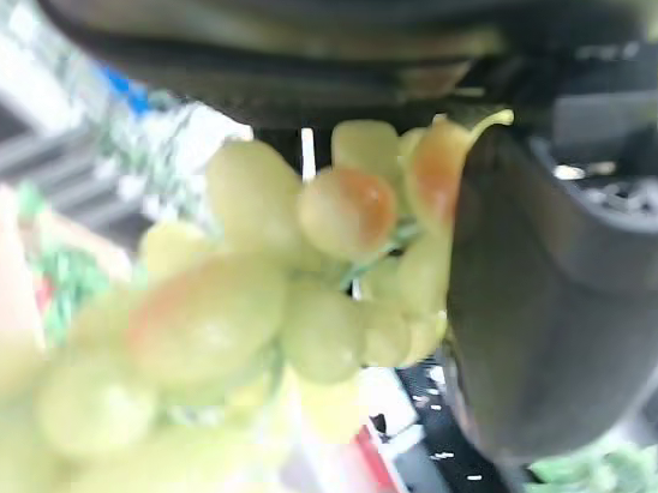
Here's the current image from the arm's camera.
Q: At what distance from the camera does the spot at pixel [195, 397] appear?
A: From the viewpoint of this photo, the spot at pixel [195, 397] is 6.8 centimeters away.
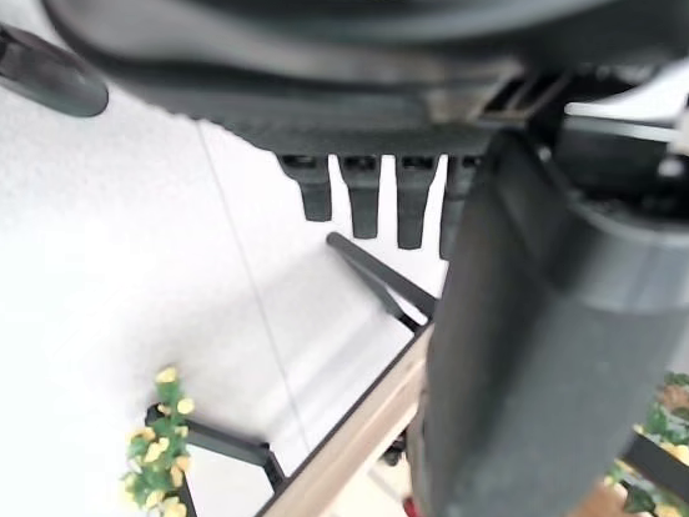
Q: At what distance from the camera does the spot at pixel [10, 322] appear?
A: From the viewpoint of this photo, the spot at pixel [10, 322] is 53.7 centimeters away.
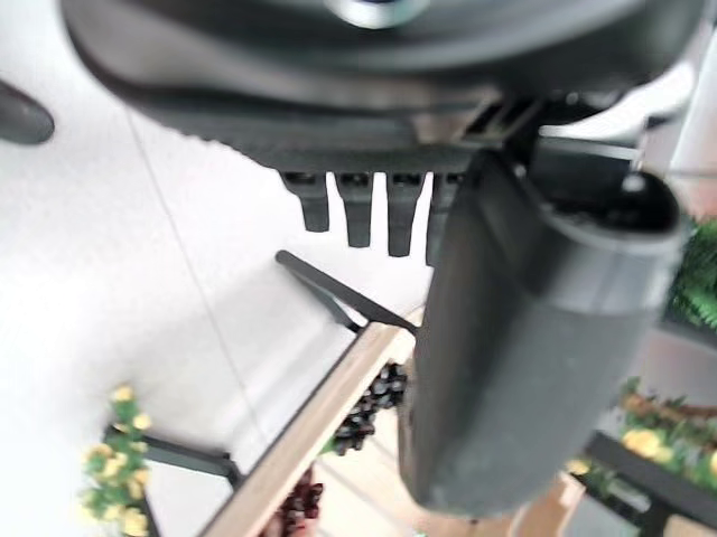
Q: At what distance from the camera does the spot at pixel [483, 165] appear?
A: From the viewpoint of this photo, the spot at pixel [483, 165] is 6.1 centimeters away.
